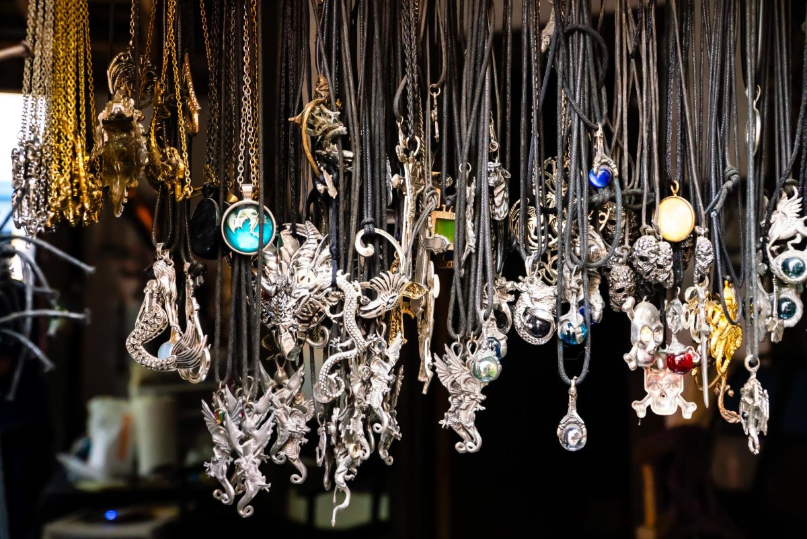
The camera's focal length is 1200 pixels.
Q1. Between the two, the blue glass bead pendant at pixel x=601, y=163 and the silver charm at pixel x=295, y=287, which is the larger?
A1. the silver charm

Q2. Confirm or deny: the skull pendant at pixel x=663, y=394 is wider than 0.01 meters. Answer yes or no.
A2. yes

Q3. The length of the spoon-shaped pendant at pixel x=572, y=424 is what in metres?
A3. approx. 0.033 meters

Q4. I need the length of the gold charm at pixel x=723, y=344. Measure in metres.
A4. approx. 0.066 meters

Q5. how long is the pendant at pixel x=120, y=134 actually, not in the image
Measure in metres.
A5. approx. 0.072 meters

